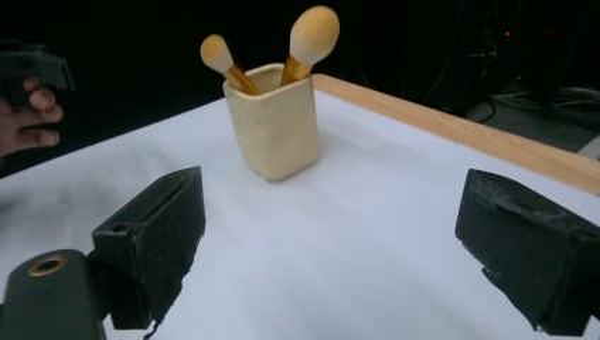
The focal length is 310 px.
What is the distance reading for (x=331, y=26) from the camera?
0.919ft

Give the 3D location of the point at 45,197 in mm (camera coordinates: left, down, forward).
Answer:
(330, 35, 397)

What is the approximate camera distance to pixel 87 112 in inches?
43.44

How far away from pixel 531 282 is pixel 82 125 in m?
1.359

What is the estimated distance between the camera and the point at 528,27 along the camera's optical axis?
1652 mm

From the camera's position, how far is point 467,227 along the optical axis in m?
0.086

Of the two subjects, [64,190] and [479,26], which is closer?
[64,190]

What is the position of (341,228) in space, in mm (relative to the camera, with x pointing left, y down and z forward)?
(-40, 54, 289)

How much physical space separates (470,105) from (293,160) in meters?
1.585

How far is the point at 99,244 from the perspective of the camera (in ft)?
0.204

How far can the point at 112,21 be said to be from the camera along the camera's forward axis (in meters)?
1.021

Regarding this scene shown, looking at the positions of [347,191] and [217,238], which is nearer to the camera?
[217,238]

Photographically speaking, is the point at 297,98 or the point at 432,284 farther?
the point at 297,98

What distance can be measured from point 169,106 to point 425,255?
48.32 inches

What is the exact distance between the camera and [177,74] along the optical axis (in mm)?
1212

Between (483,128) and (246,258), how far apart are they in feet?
1.194

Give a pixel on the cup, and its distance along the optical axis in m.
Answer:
(275,128), 0.315 m

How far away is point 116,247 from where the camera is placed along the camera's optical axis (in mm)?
61
